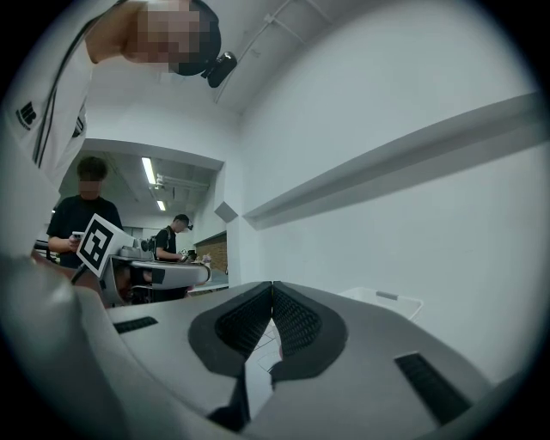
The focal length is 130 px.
Which one is farther, camera-wise: point (246, 235) or point (180, 172)? -> Point (180, 172)
Quick one: depth of point (251, 266)? Answer in feet. Roughly is fine. -> 4 feet
Is the camera closer to point (262, 175) than to point (204, 143)? Reply YES or NO. -> YES
What is the Euclidean distance between point (246, 235) and point (262, 265)? Answer in feet. Roughly is fine. -> 1 foot
Depth estimate for point (262, 265), please. Answer in feet. Roughly is fine. -> 4 feet
If I drew a straight line from point (255, 209) to point (251, 266), how long would it be? Answer in feet. Roughly is fine. -> 2 feet
Range to point (255, 209)? Answer in feet. Roughly is fine. -> 4 feet
